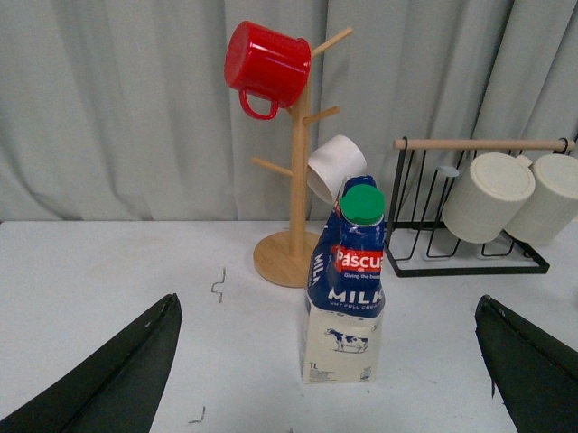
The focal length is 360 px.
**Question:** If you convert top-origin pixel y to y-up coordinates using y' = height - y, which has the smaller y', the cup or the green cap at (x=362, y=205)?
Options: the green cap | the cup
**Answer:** the green cap

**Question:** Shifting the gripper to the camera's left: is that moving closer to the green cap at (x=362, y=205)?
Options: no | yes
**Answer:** no

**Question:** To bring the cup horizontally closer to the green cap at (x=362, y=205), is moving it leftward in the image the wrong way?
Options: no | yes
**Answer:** yes

